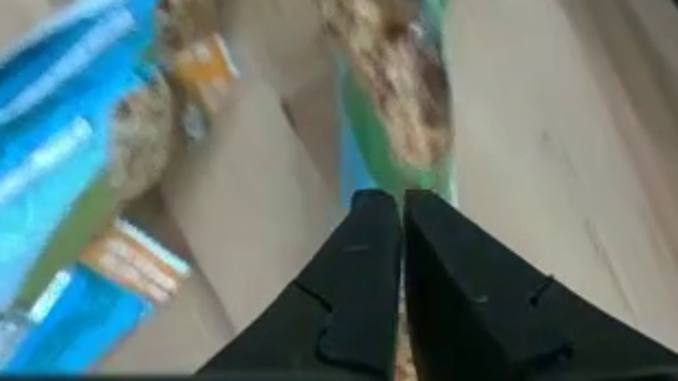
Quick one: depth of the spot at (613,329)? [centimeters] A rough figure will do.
~7 centimeters
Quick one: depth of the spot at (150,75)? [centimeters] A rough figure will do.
~15 centimeters
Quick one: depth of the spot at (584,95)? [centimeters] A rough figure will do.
~17 centimeters
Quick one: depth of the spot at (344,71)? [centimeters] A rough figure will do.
~16 centimeters
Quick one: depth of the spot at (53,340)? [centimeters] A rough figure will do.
~17 centimeters
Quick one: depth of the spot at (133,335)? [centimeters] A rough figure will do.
~19 centimeters
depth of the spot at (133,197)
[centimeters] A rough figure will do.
~17 centimeters
